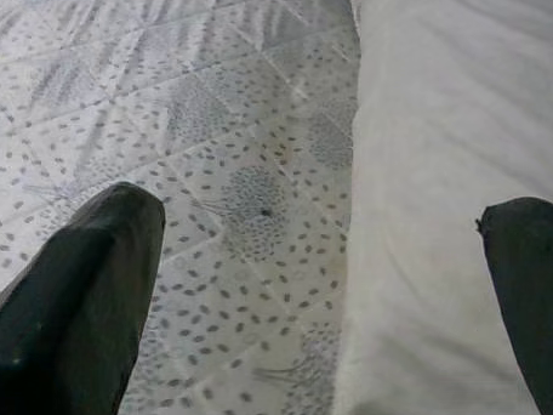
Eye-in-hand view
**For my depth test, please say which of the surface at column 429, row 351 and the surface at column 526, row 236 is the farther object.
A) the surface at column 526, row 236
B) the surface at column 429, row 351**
B) the surface at column 429, row 351

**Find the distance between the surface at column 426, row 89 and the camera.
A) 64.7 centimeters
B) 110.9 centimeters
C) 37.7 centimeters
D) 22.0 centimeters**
C) 37.7 centimeters

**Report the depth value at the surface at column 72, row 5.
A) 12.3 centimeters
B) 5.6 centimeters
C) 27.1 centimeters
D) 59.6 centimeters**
D) 59.6 centimeters

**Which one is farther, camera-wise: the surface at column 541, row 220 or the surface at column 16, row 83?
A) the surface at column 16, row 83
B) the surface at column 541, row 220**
A) the surface at column 16, row 83

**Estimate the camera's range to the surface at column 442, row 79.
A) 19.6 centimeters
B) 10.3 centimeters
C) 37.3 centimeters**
C) 37.3 centimeters

